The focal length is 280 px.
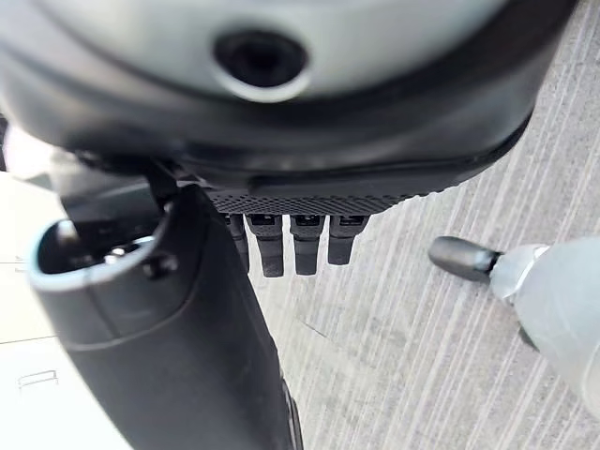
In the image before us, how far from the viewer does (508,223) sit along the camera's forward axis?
52.4 cm

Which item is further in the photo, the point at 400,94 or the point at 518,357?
the point at 518,357

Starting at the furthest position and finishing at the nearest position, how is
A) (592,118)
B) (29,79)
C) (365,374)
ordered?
(365,374) → (592,118) → (29,79)

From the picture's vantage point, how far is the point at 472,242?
1.658ft

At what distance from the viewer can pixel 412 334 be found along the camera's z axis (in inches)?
25.11

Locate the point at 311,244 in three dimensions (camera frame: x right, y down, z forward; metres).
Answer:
(0.008, 0.006, 0.176)

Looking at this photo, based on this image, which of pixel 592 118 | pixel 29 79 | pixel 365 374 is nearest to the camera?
pixel 29 79

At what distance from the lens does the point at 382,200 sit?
0.09 meters

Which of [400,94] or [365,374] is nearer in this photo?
[400,94]

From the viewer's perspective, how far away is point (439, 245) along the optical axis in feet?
1.79

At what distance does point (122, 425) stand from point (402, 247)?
2.101 ft

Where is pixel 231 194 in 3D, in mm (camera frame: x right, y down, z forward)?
(-19, -12, 80)

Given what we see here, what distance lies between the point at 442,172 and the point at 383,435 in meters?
0.84

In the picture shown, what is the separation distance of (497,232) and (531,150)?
156mm

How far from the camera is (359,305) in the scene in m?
0.72

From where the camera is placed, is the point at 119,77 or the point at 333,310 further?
the point at 333,310

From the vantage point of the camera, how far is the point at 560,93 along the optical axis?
47.9cm

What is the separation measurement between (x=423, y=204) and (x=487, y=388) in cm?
38.4

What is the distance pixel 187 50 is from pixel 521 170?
63.8cm

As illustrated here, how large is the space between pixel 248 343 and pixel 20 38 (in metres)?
0.07

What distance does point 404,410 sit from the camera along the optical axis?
663mm

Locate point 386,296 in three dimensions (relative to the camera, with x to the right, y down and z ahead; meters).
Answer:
(0.209, 0.146, 0.670)

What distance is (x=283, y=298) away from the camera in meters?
0.91
